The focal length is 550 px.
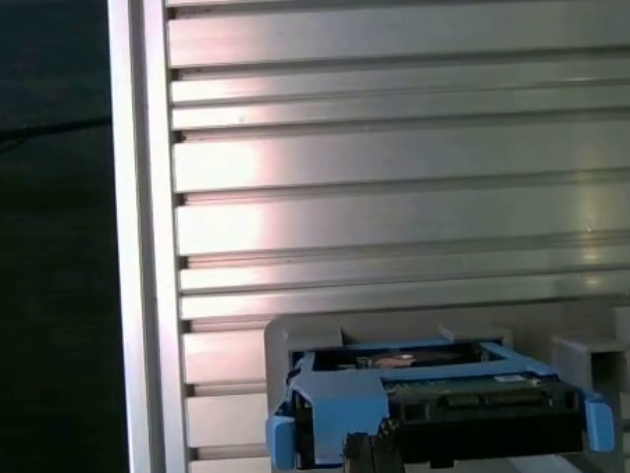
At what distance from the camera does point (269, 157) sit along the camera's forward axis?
0.349m

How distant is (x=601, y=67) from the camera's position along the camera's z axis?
0.345 metres

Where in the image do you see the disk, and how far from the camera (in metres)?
(434,409), 0.189 metres

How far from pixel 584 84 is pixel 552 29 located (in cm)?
4.0

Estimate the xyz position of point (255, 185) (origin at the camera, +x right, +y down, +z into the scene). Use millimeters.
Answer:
(-37, -32, 349)

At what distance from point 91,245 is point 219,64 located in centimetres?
93.1

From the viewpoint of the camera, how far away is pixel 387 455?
143 mm

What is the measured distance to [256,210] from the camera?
0.348 metres

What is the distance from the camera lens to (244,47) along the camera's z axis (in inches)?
13.86

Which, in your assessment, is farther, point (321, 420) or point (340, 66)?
point (340, 66)

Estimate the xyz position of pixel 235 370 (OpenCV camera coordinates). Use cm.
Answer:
(-4.9, 8.4, 34.5)

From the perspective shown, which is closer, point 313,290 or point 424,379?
point 424,379

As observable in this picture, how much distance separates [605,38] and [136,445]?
394 millimetres

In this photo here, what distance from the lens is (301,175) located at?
1.142 ft

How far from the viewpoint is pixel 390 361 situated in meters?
0.275

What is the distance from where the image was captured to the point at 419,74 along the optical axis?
0.348m

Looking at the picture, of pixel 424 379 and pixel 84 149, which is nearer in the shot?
pixel 424 379

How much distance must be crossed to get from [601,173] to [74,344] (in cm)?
111.0
